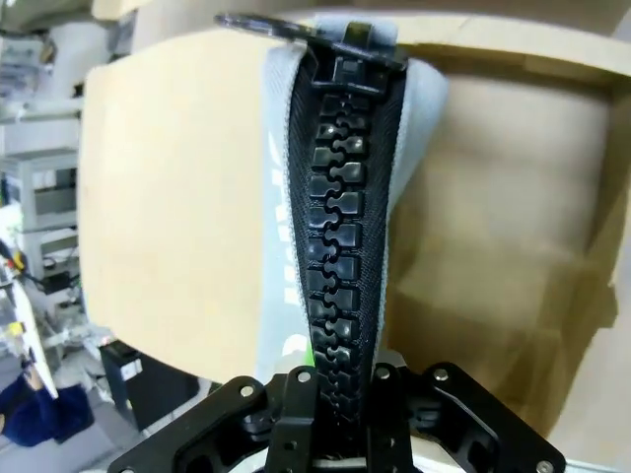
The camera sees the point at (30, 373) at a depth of 155.5 cm.
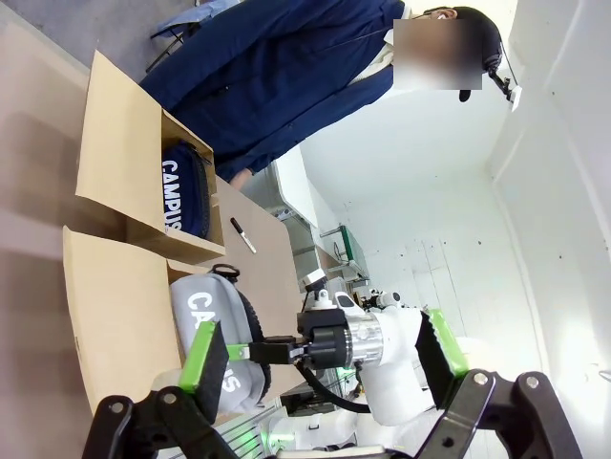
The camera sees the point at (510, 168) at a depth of 315.2 cm.
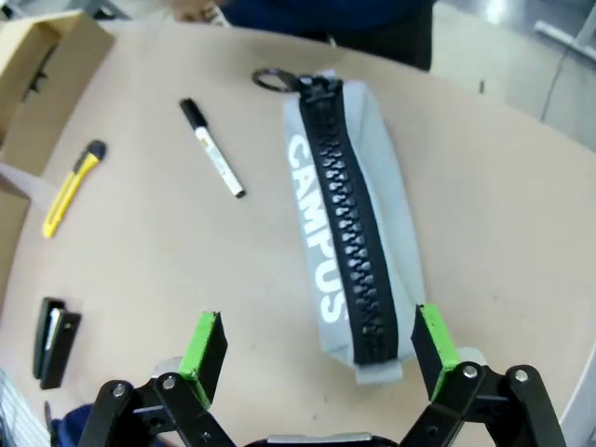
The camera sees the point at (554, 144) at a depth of 25.3 cm.
